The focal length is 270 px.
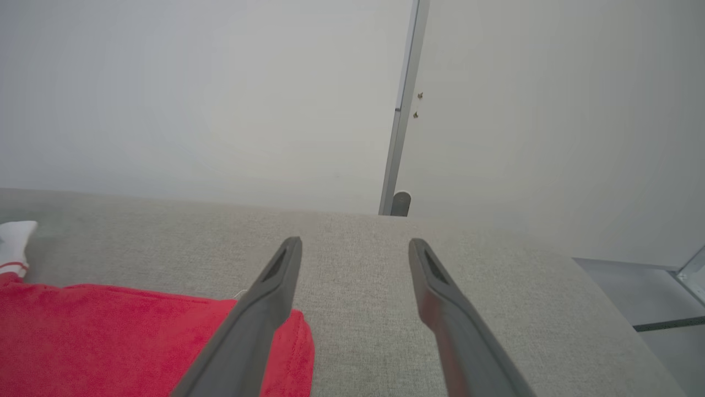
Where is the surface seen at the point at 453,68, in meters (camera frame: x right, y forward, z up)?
(0.183, 0.479, 0.232)

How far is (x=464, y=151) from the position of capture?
1.855 feet

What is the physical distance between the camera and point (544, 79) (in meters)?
0.489

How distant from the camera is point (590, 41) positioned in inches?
17.79

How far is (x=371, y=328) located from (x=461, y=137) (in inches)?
17.62

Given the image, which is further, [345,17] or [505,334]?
[345,17]

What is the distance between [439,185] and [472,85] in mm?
214

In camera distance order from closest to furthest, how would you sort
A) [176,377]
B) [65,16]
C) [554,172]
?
[176,377] → [65,16] → [554,172]

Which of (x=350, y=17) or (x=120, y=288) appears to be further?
(x=350, y=17)

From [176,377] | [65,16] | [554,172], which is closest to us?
[176,377]

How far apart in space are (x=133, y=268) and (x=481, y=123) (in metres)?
0.588

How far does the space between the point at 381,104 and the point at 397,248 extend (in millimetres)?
284

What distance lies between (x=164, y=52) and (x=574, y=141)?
80.2 cm

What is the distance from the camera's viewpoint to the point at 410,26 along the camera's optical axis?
1.363 ft

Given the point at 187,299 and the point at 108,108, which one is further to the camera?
the point at 108,108

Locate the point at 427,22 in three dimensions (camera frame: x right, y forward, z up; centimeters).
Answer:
(12.3, 43.0, 28.4)

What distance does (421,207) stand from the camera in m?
0.638

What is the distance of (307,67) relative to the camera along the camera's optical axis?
0.461 m

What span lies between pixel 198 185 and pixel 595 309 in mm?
675

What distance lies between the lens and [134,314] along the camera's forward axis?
0.211m

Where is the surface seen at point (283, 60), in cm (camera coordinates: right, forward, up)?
(-11.5, 45.6, 23.3)

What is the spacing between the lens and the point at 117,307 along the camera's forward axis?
0.213m

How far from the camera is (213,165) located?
55.8 centimetres
